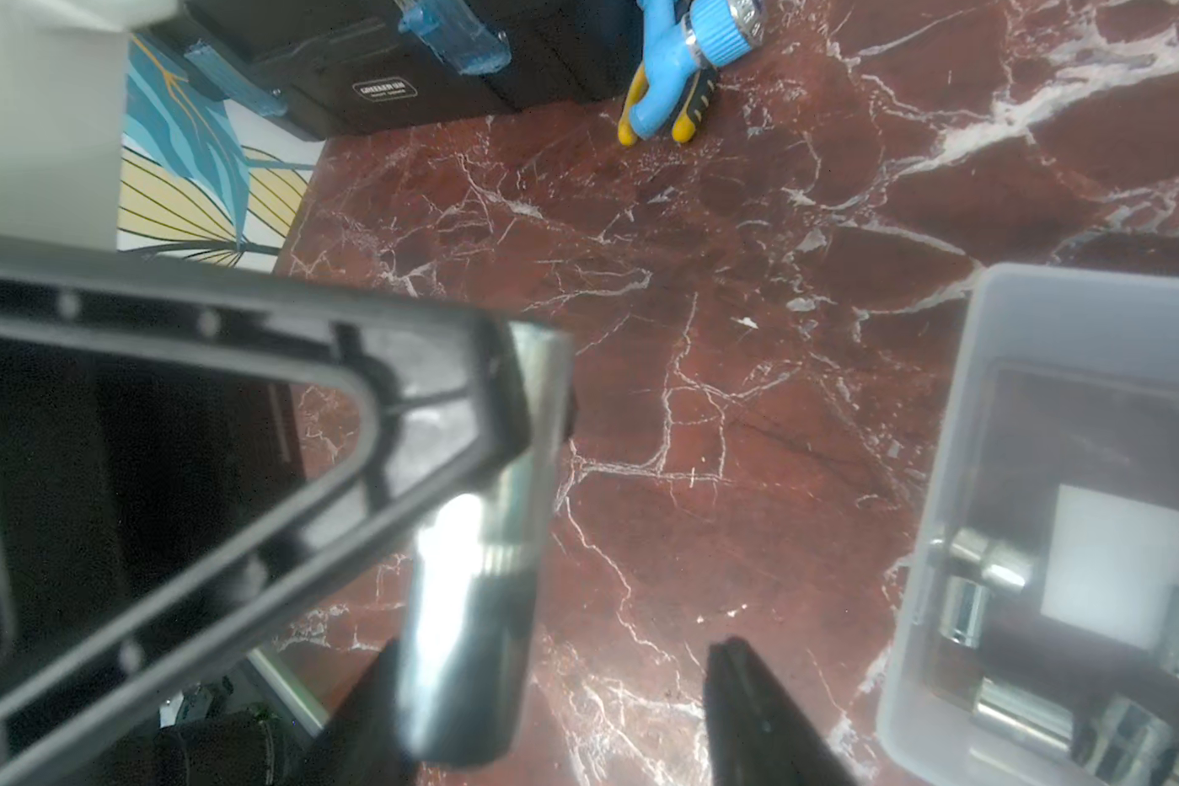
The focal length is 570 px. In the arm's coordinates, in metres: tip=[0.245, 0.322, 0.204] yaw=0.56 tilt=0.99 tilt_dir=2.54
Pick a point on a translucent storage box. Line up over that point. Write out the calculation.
Translucent storage box: pixel (1133, 688)
Spot straight below the gripper: (793, 631)
Error right in the image ≈ 0.106 m
Error up in the image ≈ -0.013 m
Image right, in the arm's axes = (cos(yaw), sin(yaw)) = (cos(0.56), sin(0.56)) = (0.847, 0.531)
Image up, in the arm's axes = (-sin(yaw), cos(yaw)) = (-0.531, 0.847)
Move = error right * image right + error up * image up = 0.106 * (0.847, 0.531) + (-0.013) * (-0.531, 0.847) = (0.097, 0.045) m
Target = tip + move = (0.245, 0.322) + (0.097, 0.045) = (0.342, 0.367) m
Distance to move = sqrt(0.097^2 + 0.045^2) = 0.107 m
Already lined up (within 0.02 m)? 0.107 >= 0.02, so no
